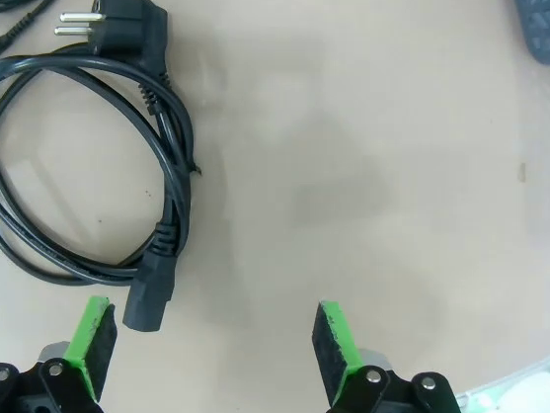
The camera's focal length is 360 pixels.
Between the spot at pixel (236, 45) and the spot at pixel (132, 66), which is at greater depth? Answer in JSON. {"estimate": "spot at pixel (236, 45)"}
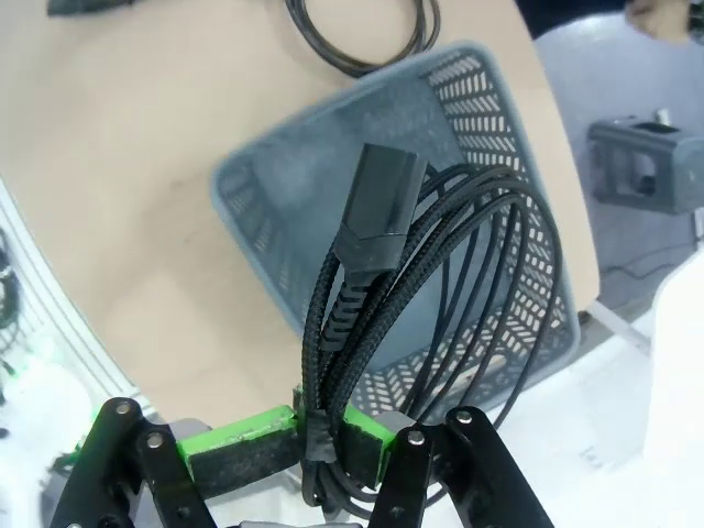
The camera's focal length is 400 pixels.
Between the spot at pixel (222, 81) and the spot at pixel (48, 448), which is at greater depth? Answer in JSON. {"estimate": "spot at pixel (48, 448)"}
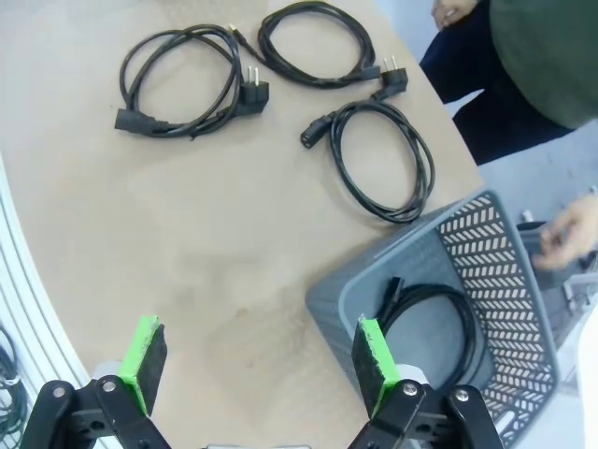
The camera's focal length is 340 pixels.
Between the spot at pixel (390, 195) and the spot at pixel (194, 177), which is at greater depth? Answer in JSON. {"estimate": "spot at pixel (390, 195)"}
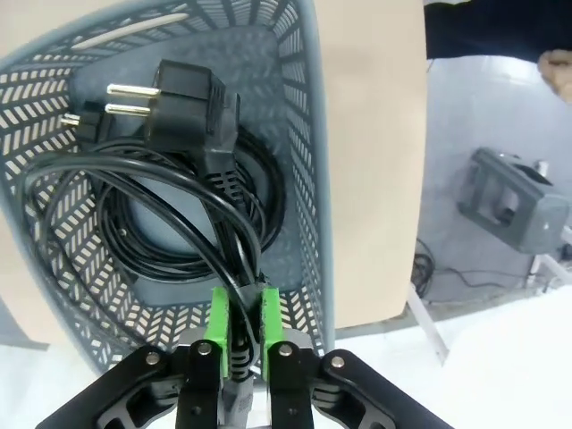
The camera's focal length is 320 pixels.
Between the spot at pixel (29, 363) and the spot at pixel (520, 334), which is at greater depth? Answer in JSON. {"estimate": "spot at pixel (29, 363)"}
